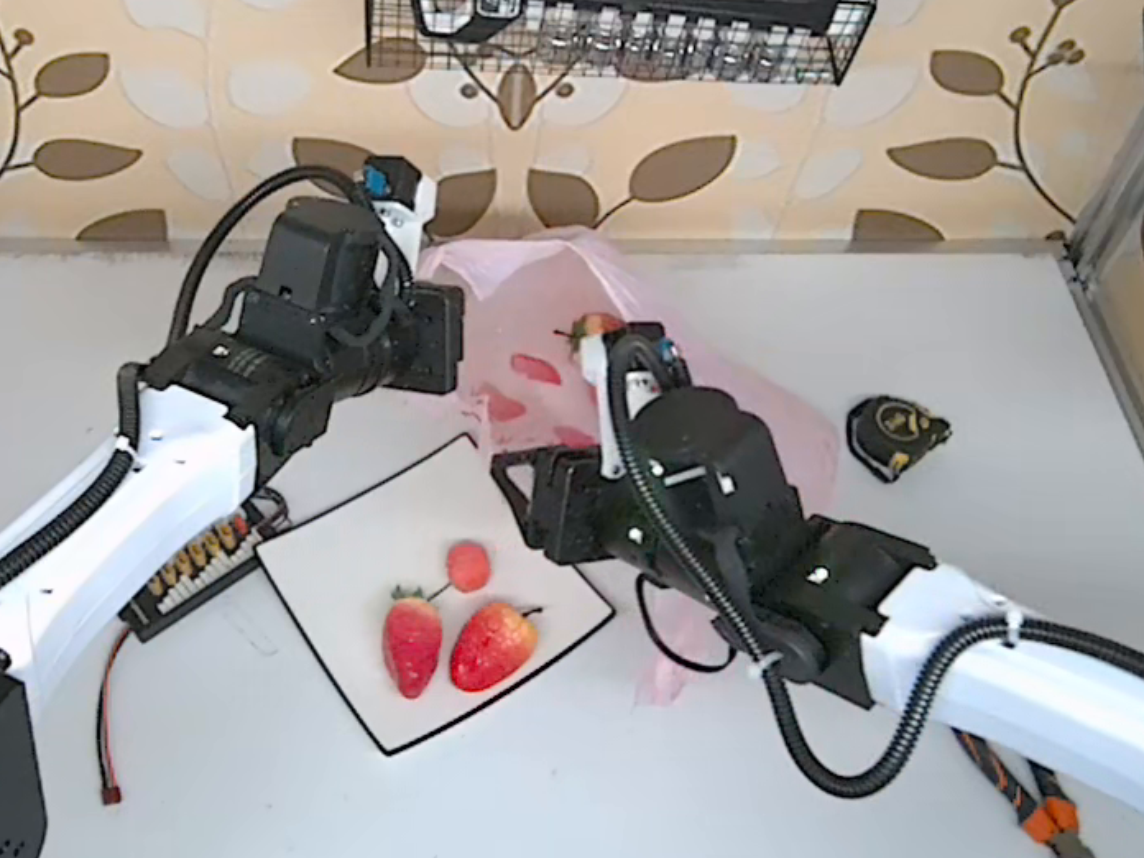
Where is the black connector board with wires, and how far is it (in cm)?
(226, 556), 99.7 cm
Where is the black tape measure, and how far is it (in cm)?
(888, 433), 104.5 cm
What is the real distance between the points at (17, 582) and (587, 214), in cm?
85.8
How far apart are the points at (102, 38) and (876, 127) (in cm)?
72.3
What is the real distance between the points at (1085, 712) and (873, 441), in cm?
56.1
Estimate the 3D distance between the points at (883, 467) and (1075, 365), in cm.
24.8
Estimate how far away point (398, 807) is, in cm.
88.4
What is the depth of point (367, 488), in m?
1.033
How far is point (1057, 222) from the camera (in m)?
1.251
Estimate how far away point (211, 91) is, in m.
1.128
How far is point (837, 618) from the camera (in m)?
0.575
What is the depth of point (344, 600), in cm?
96.3
